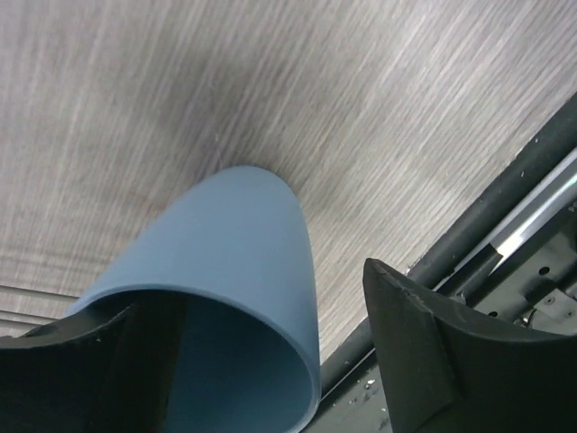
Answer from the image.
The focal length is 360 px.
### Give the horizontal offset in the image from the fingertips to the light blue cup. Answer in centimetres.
Best guess: 1.4 centimeters left.

